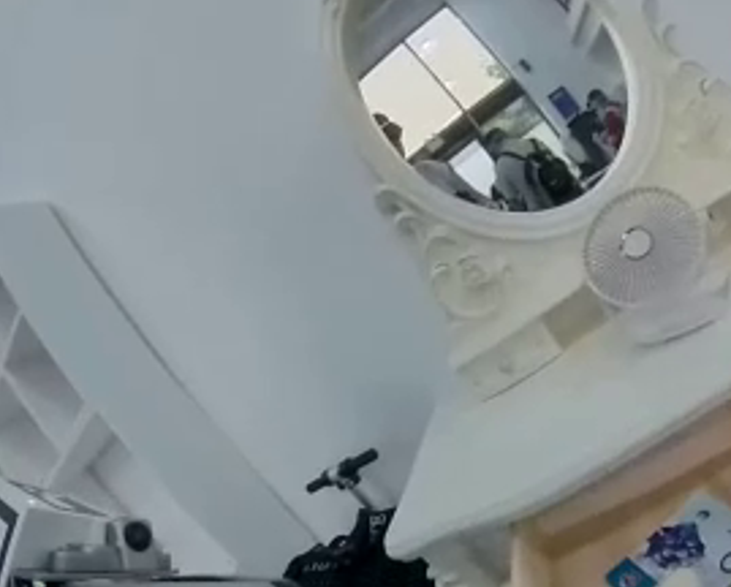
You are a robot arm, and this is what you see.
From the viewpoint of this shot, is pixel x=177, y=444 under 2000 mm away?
yes

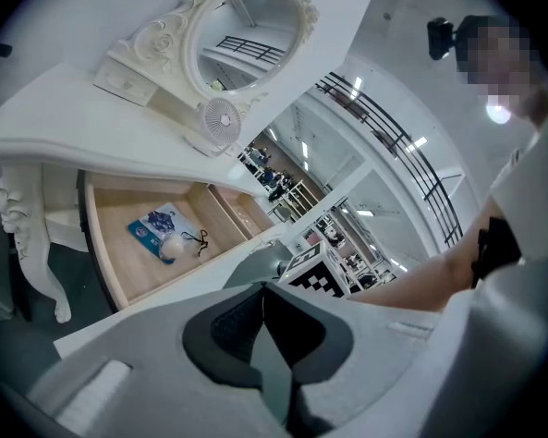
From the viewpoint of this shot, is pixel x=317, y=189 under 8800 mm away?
yes

